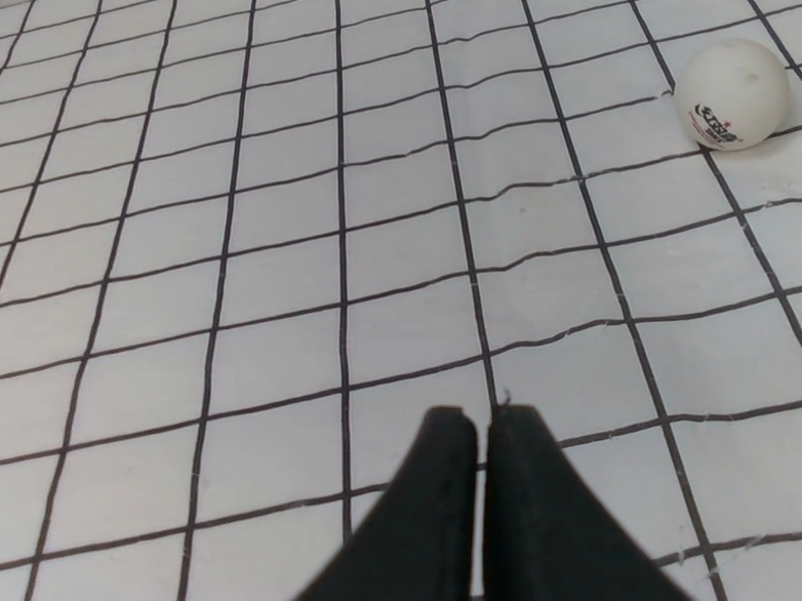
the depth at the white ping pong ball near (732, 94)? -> 31.9cm
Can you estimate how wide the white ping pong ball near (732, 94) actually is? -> 3.8cm
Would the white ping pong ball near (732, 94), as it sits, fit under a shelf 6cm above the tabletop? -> yes
